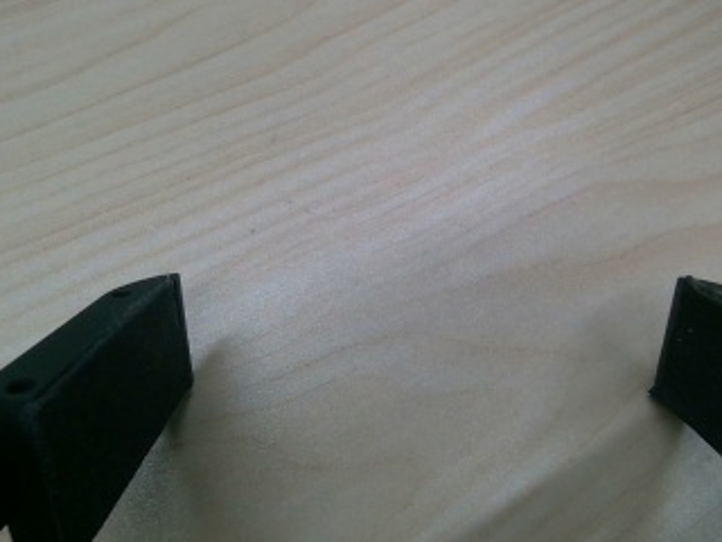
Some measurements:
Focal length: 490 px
estimated 3D distance, pixel (50, 369) to pixel (276, 245)	6 centimeters.
pixel (231, 364) range from camera	10 centimeters.
depth at pixel (249, 123)	13 centimeters.
which nearer pixel (50, 369) vs pixel (77, 283)	Pixel (50, 369).
depth to pixel (256, 355)	10 centimeters.
nearest to cam (pixel (222, 53)|pixel (276, 245))	Pixel (276, 245).
est. distance pixel (256, 355) to pixel (249, 123)	6 centimeters.
